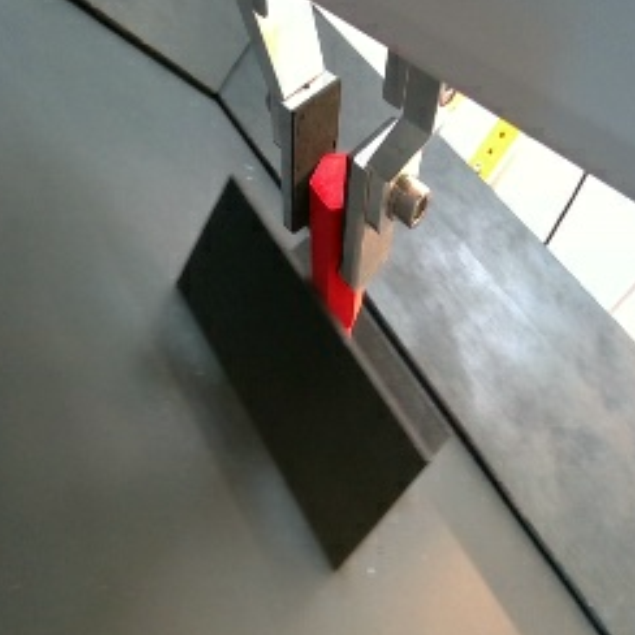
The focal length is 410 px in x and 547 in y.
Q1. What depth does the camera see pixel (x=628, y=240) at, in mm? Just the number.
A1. 485

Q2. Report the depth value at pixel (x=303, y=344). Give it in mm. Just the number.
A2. 157

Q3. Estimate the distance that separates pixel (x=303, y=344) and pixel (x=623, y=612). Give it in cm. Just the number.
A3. 31.4

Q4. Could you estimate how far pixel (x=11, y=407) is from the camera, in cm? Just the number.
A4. 10.3

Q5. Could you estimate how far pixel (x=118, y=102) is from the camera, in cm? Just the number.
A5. 27.6

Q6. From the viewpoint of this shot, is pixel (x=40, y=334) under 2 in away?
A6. No.

